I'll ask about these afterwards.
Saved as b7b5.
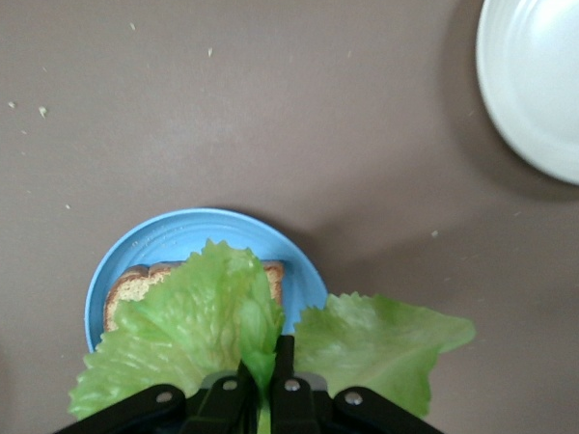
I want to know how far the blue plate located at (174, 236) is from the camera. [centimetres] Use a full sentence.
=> Along the camera's viewing axis, the blue plate located at (174, 236) is 30.5 cm out.
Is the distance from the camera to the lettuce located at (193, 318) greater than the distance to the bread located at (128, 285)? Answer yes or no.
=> No.
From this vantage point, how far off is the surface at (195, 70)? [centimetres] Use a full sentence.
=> The camera is separated from the surface at (195, 70) by 29.3 cm.
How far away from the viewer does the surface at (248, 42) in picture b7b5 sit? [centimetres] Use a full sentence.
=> The surface at (248, 42) in picture b7b5 is at a depth of 28.7 cm.
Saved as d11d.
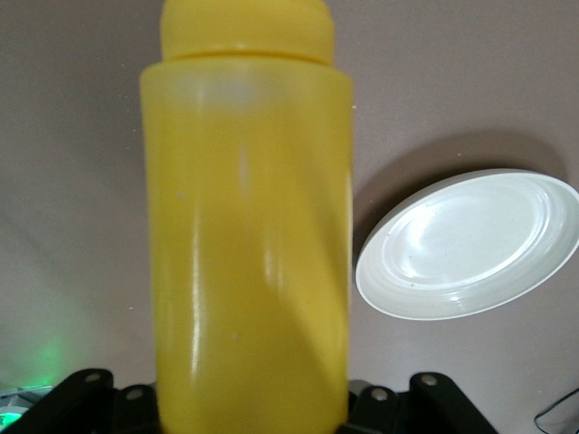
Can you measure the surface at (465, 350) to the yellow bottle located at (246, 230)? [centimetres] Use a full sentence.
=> The 3D distance between the surface at (465, 350) and the yellow bottle located at (246, 230) comes to 55.0 cm.
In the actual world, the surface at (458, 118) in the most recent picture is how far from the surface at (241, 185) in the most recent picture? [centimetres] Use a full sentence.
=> The vector from the surface at (458, 118) in the most recent picture to the surface at (241, 185) in the most recent picture has a length of 23.6 cm.
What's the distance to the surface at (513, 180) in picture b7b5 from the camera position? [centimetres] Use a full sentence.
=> The surface at (513, 180) in picture b7b5 sits 28.8 cm from the camera.
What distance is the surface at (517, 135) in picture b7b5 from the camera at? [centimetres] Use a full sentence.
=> The estimated depth of the surface at (517, 135) in picture b7b5 from the camera is 26.8 cm.
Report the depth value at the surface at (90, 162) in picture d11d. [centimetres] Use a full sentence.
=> Relative to the camera, the surface at (90, 162) in picture d11d sits at a depth of 26.6 cm.
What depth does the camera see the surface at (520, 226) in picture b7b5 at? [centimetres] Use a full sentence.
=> By my estimate, the surface at (520, 226) in picture b7b5 is 29.5 cm from the camera.
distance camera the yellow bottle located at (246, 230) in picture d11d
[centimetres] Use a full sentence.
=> The estimated depth of the yellow bottle located at (246, 230) in picture d11d from the camera is 6.9 cm.
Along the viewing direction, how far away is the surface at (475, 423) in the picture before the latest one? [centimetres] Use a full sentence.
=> The surface at (475, 423) in the picture before the latest one lies at roughly 32.6 cm from the camera.
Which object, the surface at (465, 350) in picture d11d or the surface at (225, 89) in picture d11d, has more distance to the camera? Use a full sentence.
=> Between the surface at (465, 350) in picture d11d and the surface at (225, 89) in picture d11d, the greater distance from the camera belongs to the surface at (465, 350) in picture d11d.
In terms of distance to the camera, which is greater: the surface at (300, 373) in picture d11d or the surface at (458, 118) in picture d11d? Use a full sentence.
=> Comparing how far the surface at (300, 373) in picture d11d and the surface at (458, 118) in picture d11d are from the camera, the farther is the surface at (458, 118) in picture d11d.
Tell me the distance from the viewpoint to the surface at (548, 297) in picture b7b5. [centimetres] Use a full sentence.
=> Looking through the camera, the surface at (548, 297) in picture b7b5 is about 30.3 cm away.
